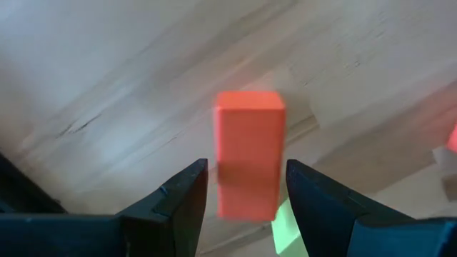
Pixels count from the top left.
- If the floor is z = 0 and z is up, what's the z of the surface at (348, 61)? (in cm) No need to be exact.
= 0
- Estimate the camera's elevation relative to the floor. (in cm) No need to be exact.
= 12
